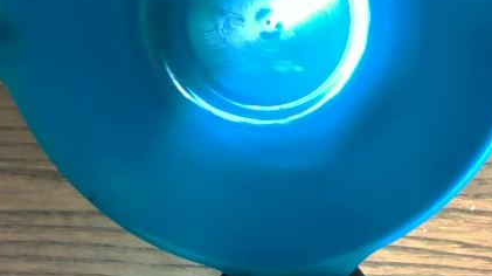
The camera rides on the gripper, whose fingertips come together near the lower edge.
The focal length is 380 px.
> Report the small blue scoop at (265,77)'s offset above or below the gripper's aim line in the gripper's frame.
Up: 41 millimeters.
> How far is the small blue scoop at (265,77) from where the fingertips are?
53 millimeters.
